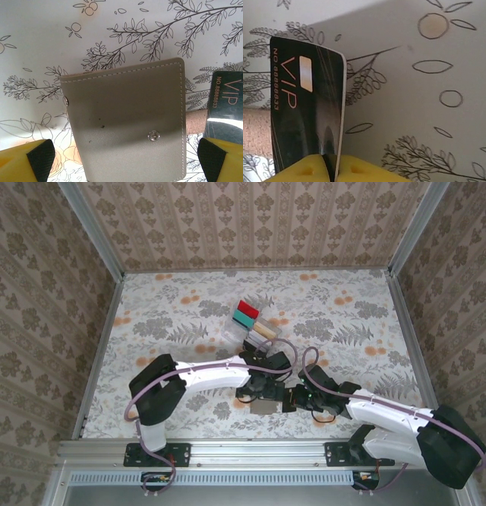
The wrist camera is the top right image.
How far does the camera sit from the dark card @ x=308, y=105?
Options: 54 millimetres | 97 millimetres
97 millimetres
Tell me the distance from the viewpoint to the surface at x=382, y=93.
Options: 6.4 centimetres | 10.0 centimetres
10.0 centimetres
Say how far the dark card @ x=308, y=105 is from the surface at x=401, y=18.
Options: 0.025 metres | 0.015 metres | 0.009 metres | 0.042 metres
0.042 metres
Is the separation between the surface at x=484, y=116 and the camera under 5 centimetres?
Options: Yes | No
No
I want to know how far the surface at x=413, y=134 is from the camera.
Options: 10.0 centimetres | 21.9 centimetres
10.0 centimetres
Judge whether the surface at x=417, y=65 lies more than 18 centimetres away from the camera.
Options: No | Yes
No
